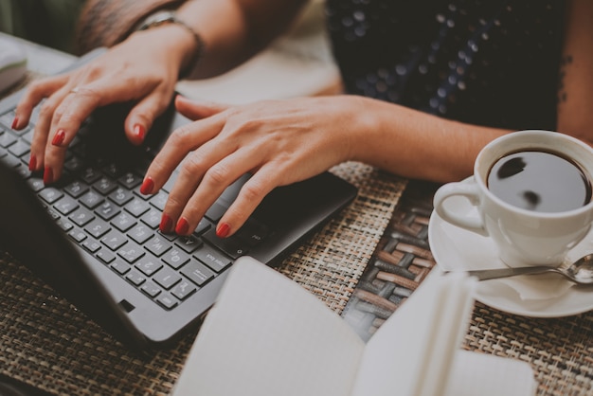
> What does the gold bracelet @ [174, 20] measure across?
0.060 meters.
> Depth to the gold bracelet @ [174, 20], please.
0.851 meters.
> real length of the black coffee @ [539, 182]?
0.068 meters.
